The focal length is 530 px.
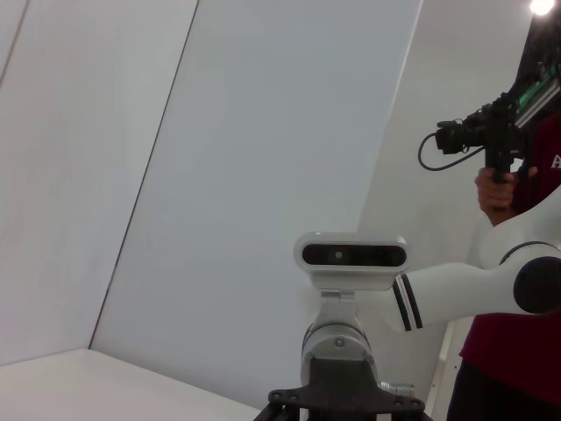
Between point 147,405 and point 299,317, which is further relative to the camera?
point 299,317

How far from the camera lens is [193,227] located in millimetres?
973

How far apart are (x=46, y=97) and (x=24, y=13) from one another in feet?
0.35

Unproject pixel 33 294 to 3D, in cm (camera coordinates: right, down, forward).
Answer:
(-33.6, 11.4, 75.3)

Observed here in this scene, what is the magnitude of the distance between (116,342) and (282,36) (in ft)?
2.08

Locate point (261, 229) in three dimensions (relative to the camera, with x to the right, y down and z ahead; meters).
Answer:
(-0.024, 0.030, 0.963)

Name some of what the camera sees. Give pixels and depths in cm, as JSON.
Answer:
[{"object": "red shirt", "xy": [517, 352], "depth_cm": 104.5}]

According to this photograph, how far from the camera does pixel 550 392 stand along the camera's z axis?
1006 millimetres

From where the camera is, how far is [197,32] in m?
1.01

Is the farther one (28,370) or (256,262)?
(256,262)

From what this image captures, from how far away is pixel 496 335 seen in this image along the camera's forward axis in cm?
107.8

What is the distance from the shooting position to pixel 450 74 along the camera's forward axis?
6.764 feet

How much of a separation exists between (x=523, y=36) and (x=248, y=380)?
1.74m

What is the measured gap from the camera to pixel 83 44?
71.5 centimetres

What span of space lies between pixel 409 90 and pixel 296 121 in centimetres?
125.2

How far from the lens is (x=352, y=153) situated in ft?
3.18

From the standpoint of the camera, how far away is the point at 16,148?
641 millimetres

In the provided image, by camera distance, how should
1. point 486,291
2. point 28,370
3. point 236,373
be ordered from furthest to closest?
point 236,373 → point 28,370 → point 486,291
